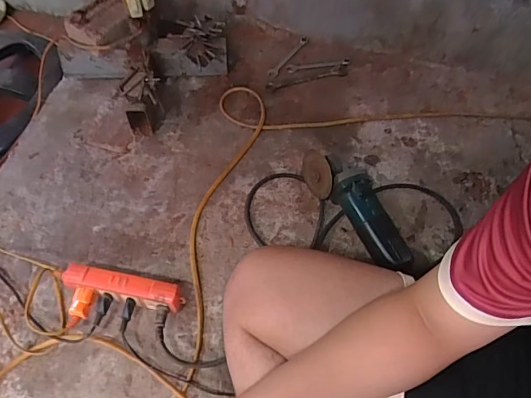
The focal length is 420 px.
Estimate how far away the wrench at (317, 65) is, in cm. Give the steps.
Opposite edges: (286, 69), (349, 63)
Actual size parallel to the image plane ≈ 15.4 cm
Size in the image = sqrt((349 - 286)^2 + (69 - 63)^2) = 63 px
Depth = focal length * actual size / size in the image = 420 * 15.4 / 63 = 102.7 cm
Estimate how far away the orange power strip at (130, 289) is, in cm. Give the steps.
Opposite edges: (63, 271), (184, 300)
Actual size parallel to the image plane ≈ 21.2 cm
Size in the image = sqrt((184 - 63)^2 + (300 - 271)^2) = 124 px
Depth = focal length * actual size / size in the image = 420 * 21.2 / 124 = 71.8 cm
